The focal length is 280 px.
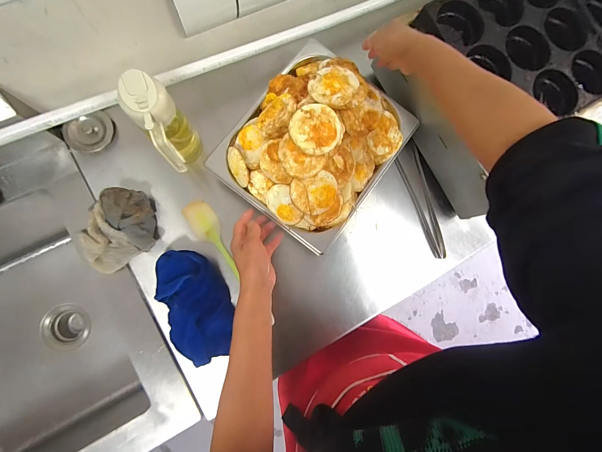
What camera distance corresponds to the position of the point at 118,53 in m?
0.440

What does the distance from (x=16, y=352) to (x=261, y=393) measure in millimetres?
699

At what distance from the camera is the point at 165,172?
0.550m

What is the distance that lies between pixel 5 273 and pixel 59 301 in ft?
0.463

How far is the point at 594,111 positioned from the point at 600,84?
0.058 metres

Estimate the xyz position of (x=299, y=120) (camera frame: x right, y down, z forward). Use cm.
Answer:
(-0.2, -14.5, 37.8)

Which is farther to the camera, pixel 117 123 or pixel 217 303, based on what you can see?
pixel 117 123

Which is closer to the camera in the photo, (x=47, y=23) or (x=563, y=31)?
(x=47, y=23)

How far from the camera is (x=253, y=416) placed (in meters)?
0.334

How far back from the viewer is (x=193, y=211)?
507mm

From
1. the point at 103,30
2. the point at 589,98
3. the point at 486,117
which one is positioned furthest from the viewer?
the point at 589,98

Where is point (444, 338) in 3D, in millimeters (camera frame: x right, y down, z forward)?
(664, 519, 1272)

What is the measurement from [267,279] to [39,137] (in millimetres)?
476

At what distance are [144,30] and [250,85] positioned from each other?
268 mm

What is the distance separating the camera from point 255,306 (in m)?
0.372

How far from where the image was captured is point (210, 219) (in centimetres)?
51.2

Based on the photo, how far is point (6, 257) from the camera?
67.2cm

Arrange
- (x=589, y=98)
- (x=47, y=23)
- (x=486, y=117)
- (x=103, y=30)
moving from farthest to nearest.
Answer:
(x=589, y=98) → (x=103, y=30) → (x=47, y=23) → (x=486, y=117)

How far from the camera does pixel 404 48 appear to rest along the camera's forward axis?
1.205ft

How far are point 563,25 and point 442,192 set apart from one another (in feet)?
1.070

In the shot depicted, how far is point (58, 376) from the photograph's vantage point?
64.3 cm

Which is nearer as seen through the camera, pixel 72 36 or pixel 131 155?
pixel 72 36

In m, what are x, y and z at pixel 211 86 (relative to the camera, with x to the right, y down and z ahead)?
(-0.208, -0.324, 0.641)
